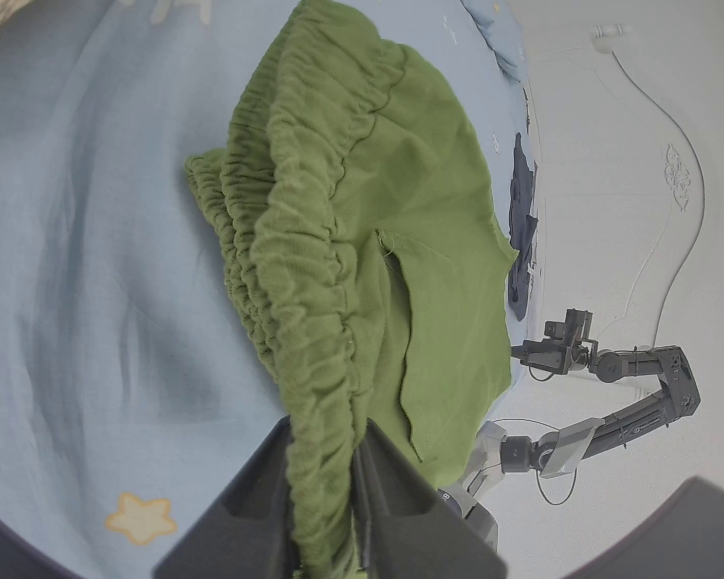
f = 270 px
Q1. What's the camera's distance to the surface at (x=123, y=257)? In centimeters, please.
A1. approximately 7.3 cm

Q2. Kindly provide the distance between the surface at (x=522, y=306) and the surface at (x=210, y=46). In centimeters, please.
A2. approximately 72.3 cm

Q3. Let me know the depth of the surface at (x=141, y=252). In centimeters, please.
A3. approximately 7.8 cm

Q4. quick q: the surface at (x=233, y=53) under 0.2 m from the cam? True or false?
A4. true

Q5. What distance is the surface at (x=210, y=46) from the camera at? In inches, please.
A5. approximately 3.2 in

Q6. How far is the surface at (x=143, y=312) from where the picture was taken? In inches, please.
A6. approximately 3.2 in

